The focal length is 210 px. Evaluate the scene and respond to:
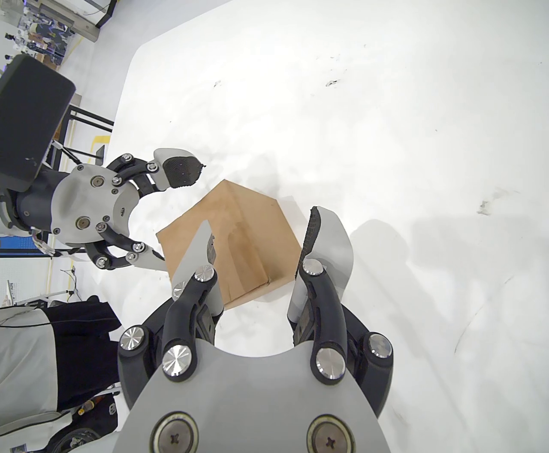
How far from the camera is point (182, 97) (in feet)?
1.086

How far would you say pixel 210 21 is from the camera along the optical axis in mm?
305

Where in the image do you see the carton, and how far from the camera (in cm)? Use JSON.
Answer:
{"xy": [253, 223], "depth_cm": 13.4}

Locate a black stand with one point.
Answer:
[70,112]

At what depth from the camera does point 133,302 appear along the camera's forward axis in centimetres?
37.1

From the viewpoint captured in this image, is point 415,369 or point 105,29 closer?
point 415,369

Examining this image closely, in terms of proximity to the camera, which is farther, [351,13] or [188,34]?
[188,34]

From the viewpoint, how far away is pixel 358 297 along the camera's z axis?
160mm

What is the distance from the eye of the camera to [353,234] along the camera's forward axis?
0.166 metres

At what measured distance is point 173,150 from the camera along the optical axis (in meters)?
0.190

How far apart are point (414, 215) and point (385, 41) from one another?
153 millimetres

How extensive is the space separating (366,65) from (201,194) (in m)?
0.234

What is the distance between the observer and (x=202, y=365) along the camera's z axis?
5.4 centimetres

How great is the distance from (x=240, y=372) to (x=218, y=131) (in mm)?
277

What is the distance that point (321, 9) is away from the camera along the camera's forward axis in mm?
197

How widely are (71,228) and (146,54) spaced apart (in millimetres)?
473

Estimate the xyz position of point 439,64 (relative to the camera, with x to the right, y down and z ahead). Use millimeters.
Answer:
(137, -120, 136)

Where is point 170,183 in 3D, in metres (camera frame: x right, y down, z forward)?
(-0.098, -0.039, 0.216)

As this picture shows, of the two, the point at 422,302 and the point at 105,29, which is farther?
the point at 105,29
